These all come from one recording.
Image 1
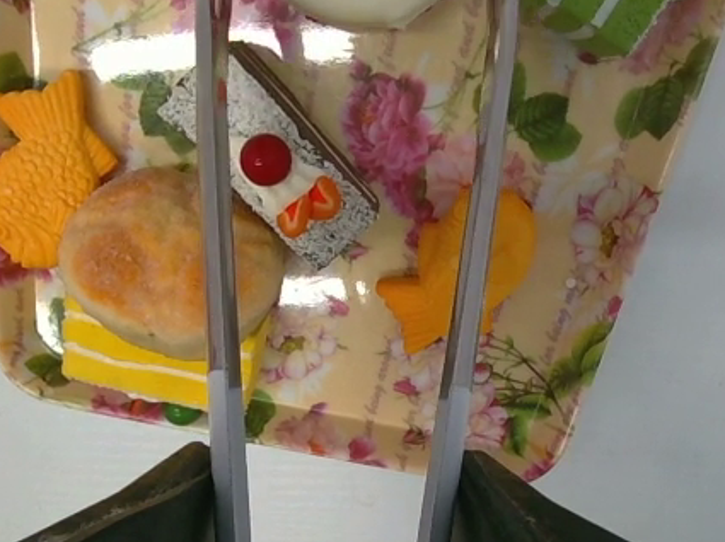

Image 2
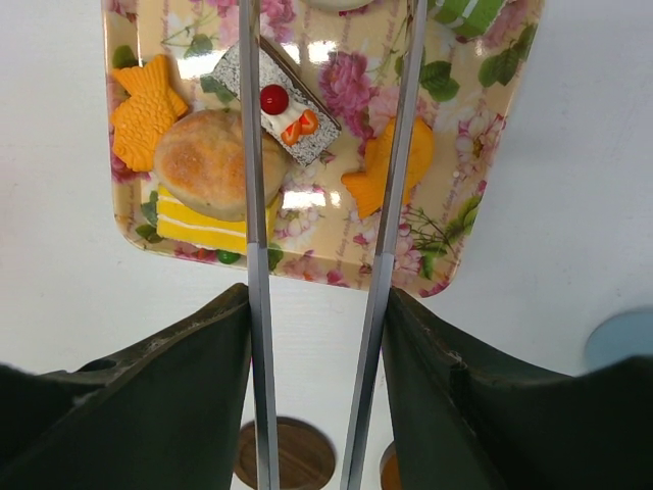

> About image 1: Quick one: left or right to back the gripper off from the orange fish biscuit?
Right
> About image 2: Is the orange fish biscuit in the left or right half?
Left
